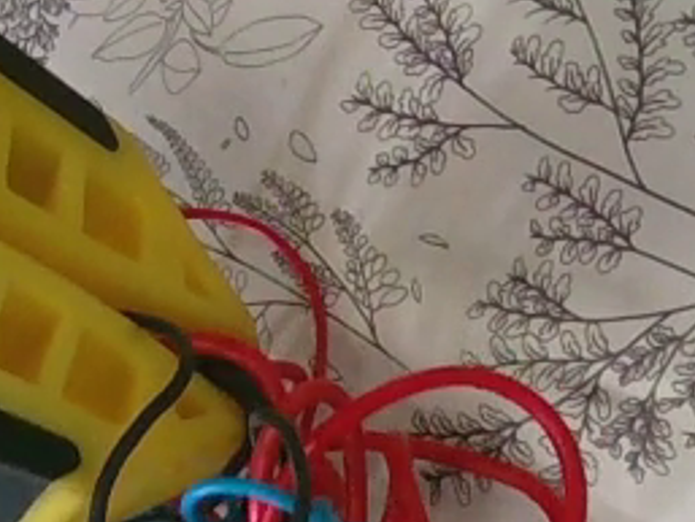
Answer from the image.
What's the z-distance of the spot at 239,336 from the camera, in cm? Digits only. 14.7
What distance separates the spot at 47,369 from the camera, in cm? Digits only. 11.5
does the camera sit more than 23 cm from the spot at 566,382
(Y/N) N
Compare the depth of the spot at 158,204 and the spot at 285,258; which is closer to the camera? spot at 158,204
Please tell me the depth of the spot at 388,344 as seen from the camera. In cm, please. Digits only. 16.4
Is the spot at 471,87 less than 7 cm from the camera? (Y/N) N
